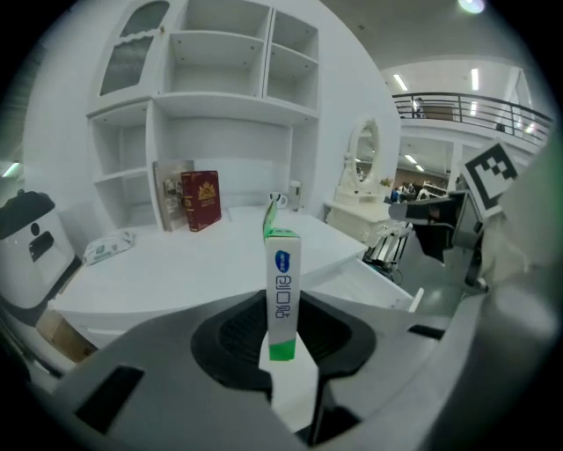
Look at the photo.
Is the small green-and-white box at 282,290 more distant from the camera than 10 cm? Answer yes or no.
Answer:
no
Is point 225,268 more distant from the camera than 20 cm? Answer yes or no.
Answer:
yes
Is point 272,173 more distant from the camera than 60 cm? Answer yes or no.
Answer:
yes
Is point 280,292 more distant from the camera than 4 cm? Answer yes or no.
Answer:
yes
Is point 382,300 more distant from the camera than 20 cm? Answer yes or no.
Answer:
yes
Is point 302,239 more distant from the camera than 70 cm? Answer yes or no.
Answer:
no
